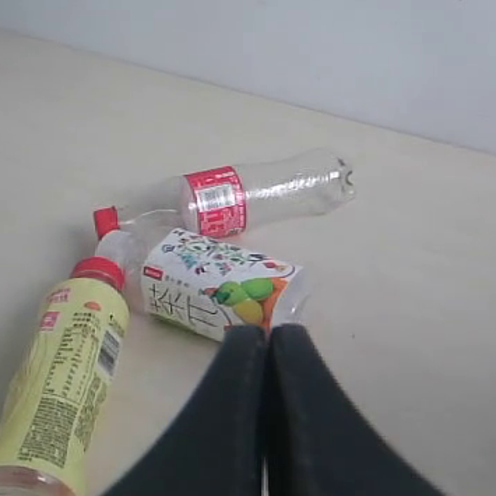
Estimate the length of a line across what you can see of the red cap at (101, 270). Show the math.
Real size ≈ 3.7 cm
Opposite edges: (76, 264), (124, 276)
Apparent size = √((124 − 76)² + (276 − 264)²) = 49 px
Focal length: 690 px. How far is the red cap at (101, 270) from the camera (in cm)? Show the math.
Distance from the camera = focal length × real size / apparent size = 690 × 3.7 / 49 = 52.1 cm
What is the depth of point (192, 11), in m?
0.892
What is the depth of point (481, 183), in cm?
72.5
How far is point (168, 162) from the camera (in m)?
0.751
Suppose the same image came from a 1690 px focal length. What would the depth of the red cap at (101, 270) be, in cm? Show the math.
Distance from the camera = focal length × real size / apparent size = 1690 × 3.7 / 49 = 127.6 cm
